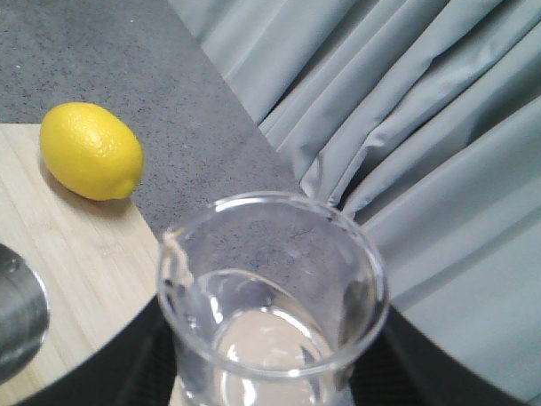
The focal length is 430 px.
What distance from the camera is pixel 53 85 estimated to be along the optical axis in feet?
1.460

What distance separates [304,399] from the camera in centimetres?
9.8

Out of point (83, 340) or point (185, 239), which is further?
point (83, 340)

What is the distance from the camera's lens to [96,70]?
50.9 centimetres

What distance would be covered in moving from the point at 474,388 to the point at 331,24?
2.073ft

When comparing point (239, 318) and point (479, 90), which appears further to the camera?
point (479, 90)

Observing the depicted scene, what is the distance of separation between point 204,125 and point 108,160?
287 millimetres

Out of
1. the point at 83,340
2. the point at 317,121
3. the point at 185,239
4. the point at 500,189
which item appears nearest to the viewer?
the point at 185,239

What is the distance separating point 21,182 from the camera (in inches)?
12.80

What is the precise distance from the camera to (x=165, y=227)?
421mm

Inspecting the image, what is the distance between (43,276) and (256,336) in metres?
0.204

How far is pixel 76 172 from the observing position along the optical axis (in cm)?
31.8

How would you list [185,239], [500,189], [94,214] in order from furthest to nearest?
[500,189] → [94,214] → [185,239]

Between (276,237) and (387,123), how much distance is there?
472 mm

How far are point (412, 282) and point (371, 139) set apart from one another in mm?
208

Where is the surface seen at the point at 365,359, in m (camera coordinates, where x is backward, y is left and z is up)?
(-0.098, -0.021, -0.035)

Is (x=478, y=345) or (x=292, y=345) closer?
(x=292, y=345)

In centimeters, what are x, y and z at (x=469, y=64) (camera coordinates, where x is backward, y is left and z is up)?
(-51.3, -23.3, 16.3)

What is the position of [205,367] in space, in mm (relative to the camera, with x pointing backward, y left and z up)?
(-92, 14, -34)

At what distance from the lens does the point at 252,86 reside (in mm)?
706

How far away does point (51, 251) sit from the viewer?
0.306 m

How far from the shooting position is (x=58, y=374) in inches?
10.23

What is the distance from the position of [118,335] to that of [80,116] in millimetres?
275
